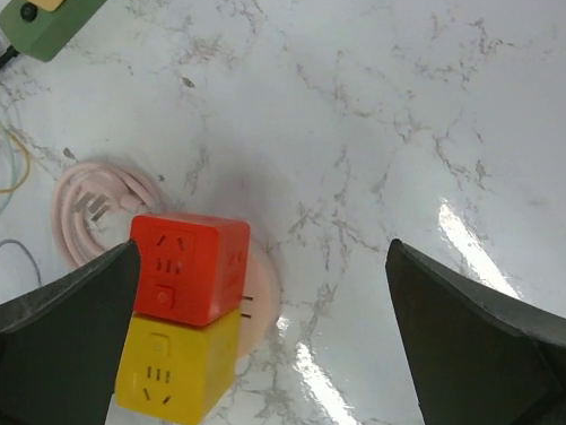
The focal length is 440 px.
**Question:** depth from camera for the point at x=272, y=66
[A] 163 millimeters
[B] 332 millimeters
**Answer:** [B]

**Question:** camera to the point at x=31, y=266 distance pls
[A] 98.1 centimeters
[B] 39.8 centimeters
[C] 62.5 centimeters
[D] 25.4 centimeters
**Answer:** [B]

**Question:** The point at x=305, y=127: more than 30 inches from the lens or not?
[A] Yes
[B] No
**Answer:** [B]

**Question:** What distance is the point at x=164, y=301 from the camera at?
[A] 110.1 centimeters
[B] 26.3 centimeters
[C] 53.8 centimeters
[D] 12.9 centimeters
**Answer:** [B]

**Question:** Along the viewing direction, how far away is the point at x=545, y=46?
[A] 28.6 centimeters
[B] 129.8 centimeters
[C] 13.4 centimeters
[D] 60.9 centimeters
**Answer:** [A]

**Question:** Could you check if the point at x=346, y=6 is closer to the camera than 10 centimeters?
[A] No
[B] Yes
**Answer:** [A]

